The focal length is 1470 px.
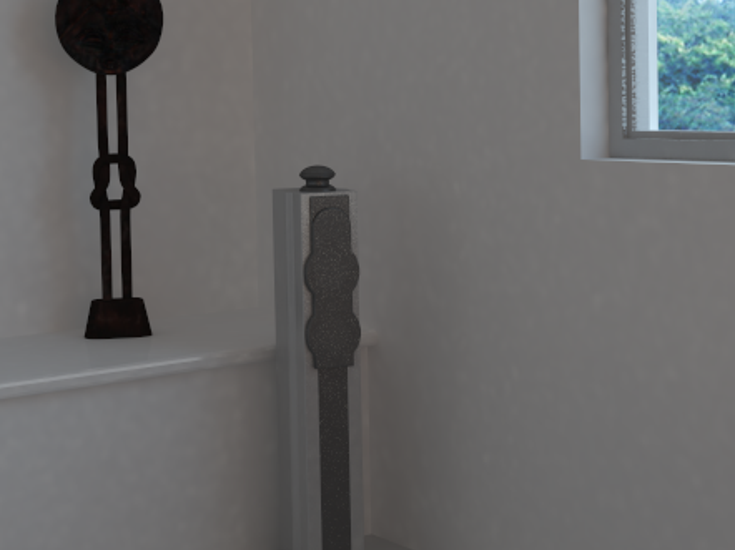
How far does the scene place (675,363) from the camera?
371 cm

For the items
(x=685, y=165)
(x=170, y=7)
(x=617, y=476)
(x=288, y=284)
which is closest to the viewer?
(x=685, y=165)

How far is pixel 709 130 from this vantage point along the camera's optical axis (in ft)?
12.2

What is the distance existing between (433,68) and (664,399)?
117 cm

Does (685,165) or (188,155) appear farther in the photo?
(188,155)

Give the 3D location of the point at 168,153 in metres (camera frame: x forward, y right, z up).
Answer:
(4.83, -0.66, 0.40)

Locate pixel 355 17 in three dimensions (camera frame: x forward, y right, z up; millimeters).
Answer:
(4543, -38, 797)

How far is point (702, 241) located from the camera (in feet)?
11.8

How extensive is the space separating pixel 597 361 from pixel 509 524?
0.60 meters

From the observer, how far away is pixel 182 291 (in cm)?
491

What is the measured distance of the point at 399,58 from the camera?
4.40 m

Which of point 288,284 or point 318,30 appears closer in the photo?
point 288,284

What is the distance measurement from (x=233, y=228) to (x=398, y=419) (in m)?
0.92

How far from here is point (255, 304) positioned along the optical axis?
16.7ft

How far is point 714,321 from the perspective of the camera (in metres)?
3.61

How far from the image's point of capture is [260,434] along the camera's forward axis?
4.43 metres

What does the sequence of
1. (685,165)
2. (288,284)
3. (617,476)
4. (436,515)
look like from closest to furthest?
(685,165) → (617,476) → (288,284) → (436,515)

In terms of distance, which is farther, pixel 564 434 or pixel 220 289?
pixel 220 289

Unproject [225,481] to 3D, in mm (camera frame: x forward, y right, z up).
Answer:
(4365, -419, -603)

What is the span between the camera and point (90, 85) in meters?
4.63

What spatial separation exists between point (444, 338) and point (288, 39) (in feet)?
3.83

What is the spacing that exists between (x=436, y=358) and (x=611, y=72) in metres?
1.02

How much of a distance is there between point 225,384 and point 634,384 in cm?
120
